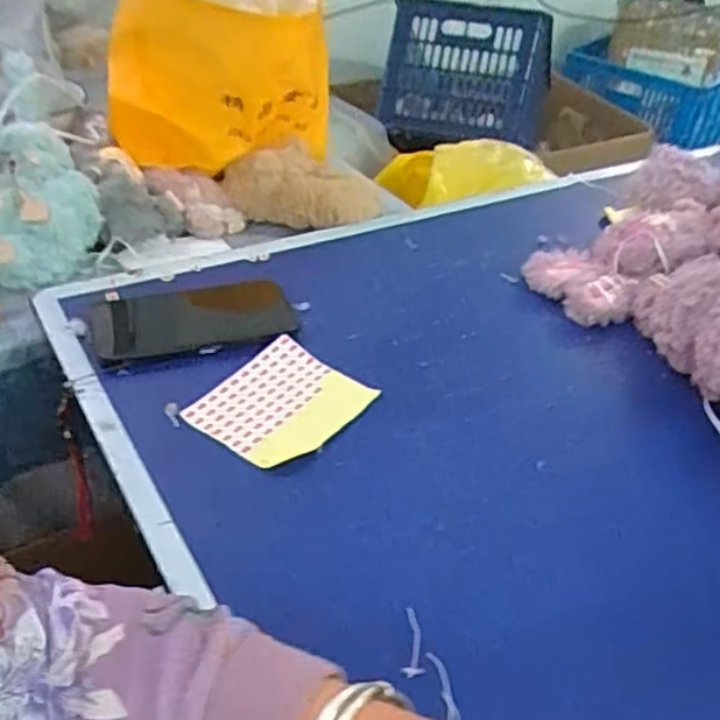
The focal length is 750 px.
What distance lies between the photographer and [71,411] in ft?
1.814

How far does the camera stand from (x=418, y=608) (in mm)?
449

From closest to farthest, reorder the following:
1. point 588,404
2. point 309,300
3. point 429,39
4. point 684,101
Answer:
point 588,404 < point 309,300 < point 429,39 < point 684,101

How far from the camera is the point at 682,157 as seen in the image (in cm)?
86.7

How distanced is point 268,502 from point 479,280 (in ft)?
1.094

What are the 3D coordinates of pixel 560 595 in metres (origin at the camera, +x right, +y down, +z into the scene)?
(0.130, 0.153, 0.487)

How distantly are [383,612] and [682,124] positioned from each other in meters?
2.153

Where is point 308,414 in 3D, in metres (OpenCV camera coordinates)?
(-0.039, 0.041, 0.563)

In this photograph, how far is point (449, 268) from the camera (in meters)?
0.735

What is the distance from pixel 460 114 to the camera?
1.691m

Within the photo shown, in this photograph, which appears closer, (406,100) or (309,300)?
(309,300)

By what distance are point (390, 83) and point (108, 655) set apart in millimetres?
1421

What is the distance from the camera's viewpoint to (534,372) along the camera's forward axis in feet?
2.058

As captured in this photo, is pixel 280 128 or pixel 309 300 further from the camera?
pixel 280 128

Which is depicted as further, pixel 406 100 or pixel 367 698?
pixel 406 100

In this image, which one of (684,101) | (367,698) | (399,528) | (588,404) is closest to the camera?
(367,698)

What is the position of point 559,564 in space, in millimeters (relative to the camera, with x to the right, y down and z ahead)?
(133, 137, 501)

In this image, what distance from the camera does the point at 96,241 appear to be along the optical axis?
2.318ft

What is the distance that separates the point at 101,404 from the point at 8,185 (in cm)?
27.4

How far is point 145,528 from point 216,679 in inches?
7.15

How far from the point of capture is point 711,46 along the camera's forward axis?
2.028 metres

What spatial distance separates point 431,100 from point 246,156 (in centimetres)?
93.7

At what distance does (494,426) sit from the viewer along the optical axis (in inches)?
22.83
